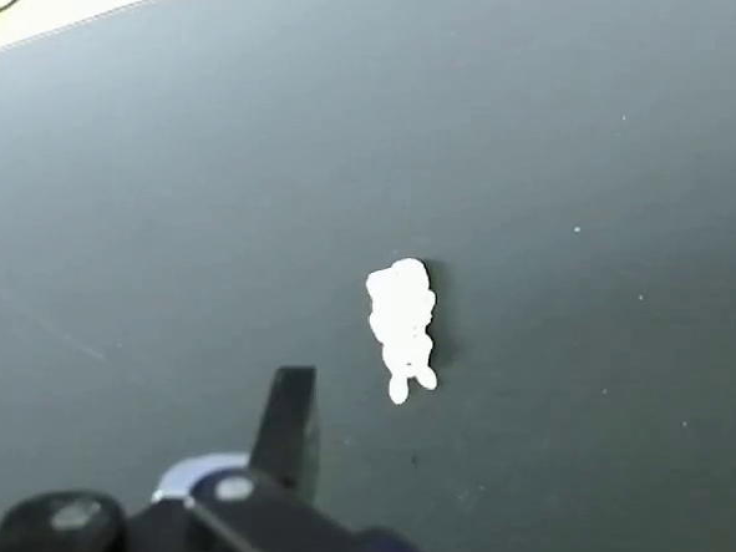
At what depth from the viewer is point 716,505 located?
24.30 inches

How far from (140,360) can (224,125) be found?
0.20 m

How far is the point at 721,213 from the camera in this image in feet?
1.81

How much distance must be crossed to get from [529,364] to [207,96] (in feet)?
0.93

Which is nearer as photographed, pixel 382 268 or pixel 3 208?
pixel 382 268

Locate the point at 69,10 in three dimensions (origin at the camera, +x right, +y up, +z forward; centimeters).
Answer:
(-49.6, 44.1, 155.2)

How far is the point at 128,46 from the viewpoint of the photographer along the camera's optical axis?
2.034 feet

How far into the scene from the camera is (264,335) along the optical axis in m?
0.67

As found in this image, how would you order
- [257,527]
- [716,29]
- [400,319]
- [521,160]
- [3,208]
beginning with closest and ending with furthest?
[257,527]
[716,29]
[521,160]
[400,319]
[3,208]

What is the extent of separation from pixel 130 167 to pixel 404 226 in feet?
0.66

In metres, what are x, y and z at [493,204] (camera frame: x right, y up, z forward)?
(0.082, 0.046, 0.589)

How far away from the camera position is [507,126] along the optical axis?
0.57 m

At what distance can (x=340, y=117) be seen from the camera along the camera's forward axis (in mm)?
596

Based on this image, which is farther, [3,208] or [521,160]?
[3,208]

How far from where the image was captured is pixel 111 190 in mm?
660

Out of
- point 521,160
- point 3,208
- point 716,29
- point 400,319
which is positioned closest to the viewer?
point 716,29

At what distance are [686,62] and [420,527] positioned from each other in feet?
1.25

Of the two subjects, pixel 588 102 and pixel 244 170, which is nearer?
pixel 588 102

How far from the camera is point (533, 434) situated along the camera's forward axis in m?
0.64

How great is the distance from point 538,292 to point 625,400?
9.6cm

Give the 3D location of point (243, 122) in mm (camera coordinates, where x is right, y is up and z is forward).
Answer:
(-83, 102, 616)

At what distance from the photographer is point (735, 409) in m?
0.59

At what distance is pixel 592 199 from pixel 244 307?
0.26 meters
